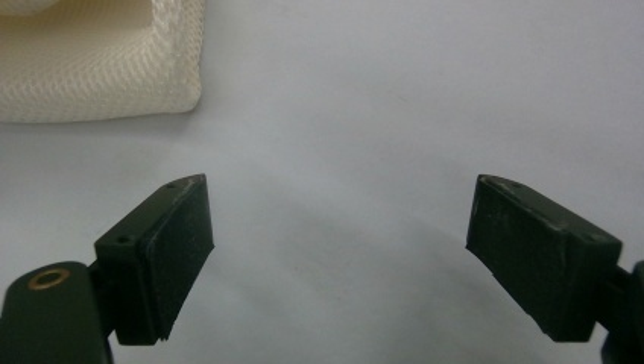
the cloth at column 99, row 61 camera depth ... 141 mm
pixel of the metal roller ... metal roller not visible
